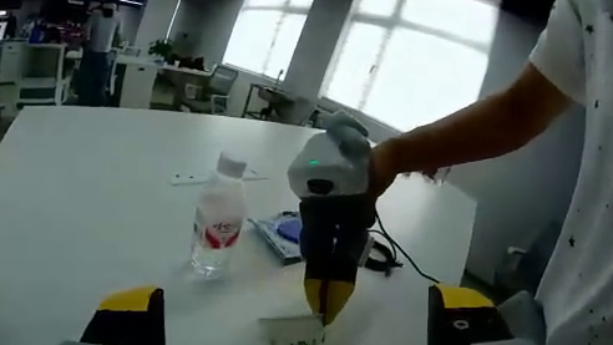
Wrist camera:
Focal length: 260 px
Estimate depth: the paper cup located at (295, 339). Answer in centimetres. A rough figure will do. Use a full sentence.
=> The camera is separated from the paper cup located at (295, 339) by 20 cm.
Determine the physical width of the bottle located at (221, 206). Answer in centimetres. A rough figure will do. Use a full sentence.
=> From the image, the width of the bottle located at (221, 206) is estimated at 6 cm.
In three-dimensional space, how far apart are the paper cup located at (295, 339) and the white cap located at (229, 166) (centimetres)? A rough figure will do. Use a full sentence.
=> Between the paper cup located at (295, 339) and the white cap located at (229, 166), the distance is 19 cm.
